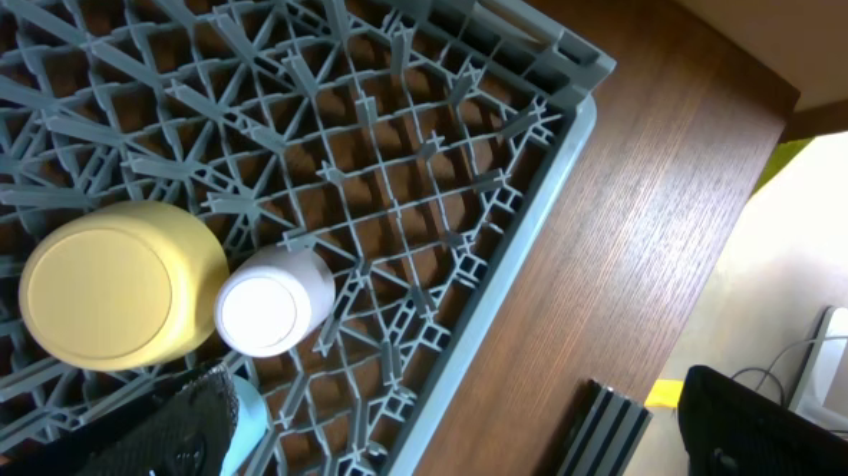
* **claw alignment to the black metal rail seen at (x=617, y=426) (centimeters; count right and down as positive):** +14.6, +27.6
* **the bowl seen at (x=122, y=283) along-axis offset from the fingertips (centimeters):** 16.9
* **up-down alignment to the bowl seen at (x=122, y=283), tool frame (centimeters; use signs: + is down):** +8.5
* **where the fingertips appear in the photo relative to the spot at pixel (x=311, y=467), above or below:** above
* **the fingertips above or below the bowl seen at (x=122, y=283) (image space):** below
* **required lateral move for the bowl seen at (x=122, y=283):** left
